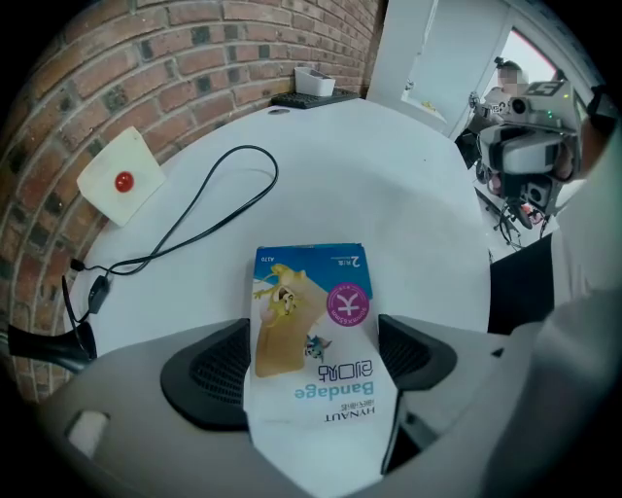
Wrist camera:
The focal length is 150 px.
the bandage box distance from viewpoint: 9.2 cm.
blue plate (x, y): Blue plate not found.
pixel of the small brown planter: Not in view.
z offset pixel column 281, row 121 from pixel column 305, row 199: 11.2 cm.
